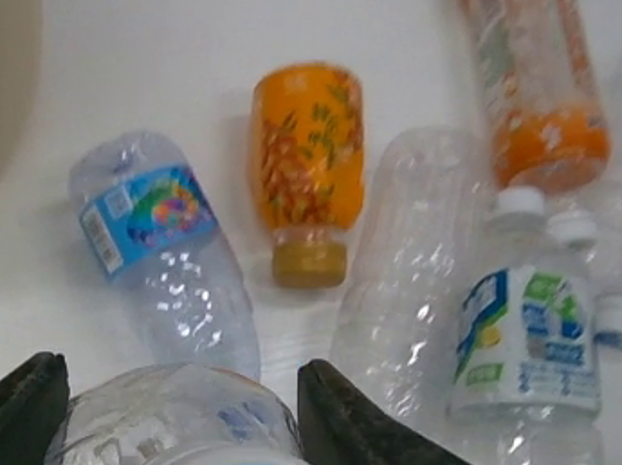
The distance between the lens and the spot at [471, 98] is 0.50 m.
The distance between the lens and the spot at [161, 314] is 0.33 m.
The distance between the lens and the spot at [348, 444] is 0.10 m.
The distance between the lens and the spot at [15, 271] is 0.36 m.
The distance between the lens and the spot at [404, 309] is 0.37 m.
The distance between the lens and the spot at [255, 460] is 0.09 m.
